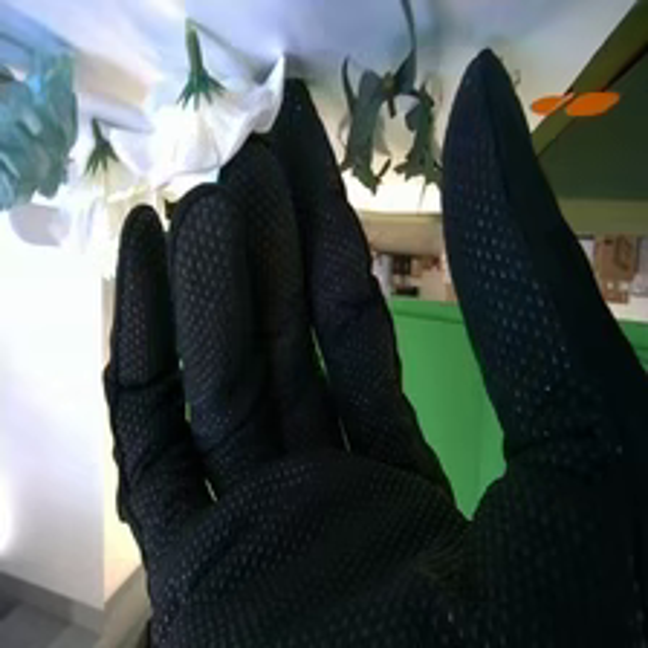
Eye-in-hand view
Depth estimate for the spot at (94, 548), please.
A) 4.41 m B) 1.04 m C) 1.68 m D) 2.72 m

D

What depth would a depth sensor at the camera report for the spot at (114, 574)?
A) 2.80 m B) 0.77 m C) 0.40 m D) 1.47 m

A

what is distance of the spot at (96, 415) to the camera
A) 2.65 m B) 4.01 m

A

